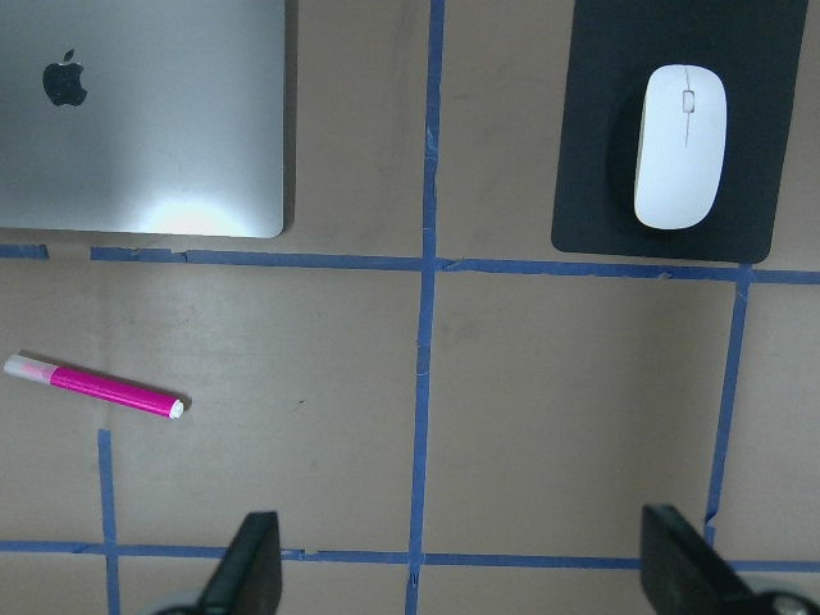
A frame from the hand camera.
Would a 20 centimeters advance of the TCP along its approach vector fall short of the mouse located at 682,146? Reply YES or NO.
YES
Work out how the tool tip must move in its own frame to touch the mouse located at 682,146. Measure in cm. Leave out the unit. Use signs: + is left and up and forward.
(-17.2, 14.0, 26.6)
